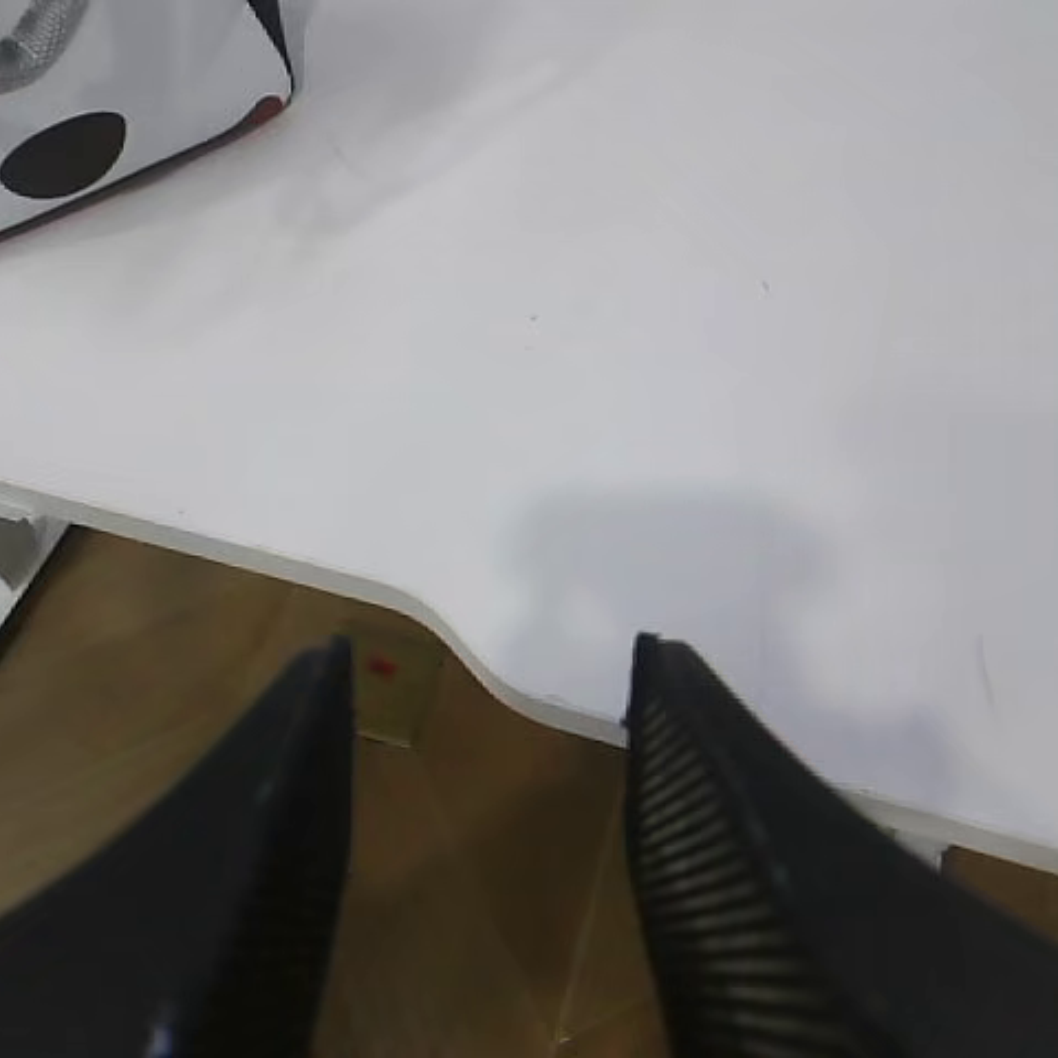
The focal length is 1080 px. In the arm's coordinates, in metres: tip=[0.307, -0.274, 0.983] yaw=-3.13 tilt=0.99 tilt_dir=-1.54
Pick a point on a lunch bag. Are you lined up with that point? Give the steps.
Lunch bag: pixel (29, 135)
Where the gripper would land if lowered vertically: (494, 978)
Error right in the image ≈ -0.176 m
Error up in the image ≈ 0.303 m
Image right, in the arm's axes = (cos(yaw), sin(yaw)) = (cos(-3.13), sin(-3.13)) = (-1.000, -0.012)
Image up, in the arm's axes = (-sin(yaw), cos(yaw)) = (0.012, -1.000)
Move = error right × image right + error up × image up = -0.176 × (-1.000, -0.012) + 0.303 × (0.012, -1.000) = (0.180, -0.301) m
Target = tip + move = (0.307, -0.274) + (0.180, -0.301) = (0.487, -0.575) m
Length of the move = √(0.180² + (-0.301)²) = 0.351 m
Lined up (within 0.02 m)? 0.351 ≥ 0.02, so no
